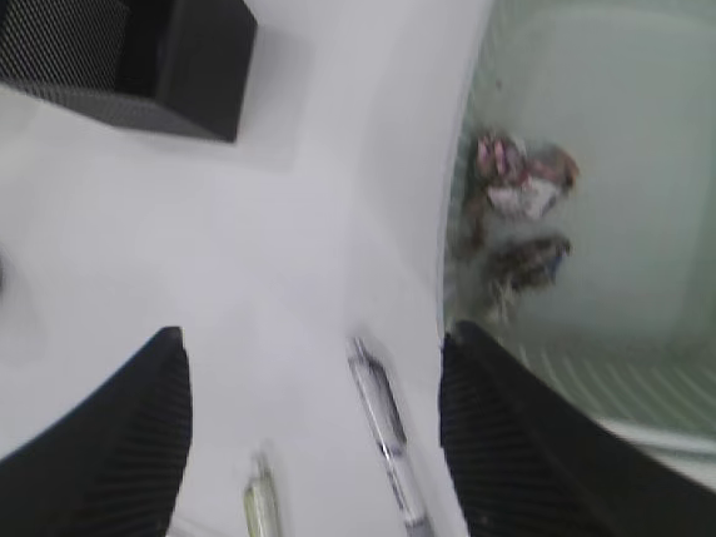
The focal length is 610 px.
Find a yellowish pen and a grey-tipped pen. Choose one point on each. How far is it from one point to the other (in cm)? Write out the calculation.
Yellowish pen: pixel (259, 506), depth ≈ 30.5 cm
Grey-tipped pen: pixel (388, 437), depth ≈ 29.8 cm
Gap in the image plane ≈ 7.3 cm
Depth gap = 30.5 - 29.8 = 0.7 cm
Total distance = √(gap in the image plane² + depth gap²) = √(7.3² + 0.7²) = 7.3 cm
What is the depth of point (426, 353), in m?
0.306
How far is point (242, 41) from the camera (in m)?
0.301
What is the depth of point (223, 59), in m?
0.278
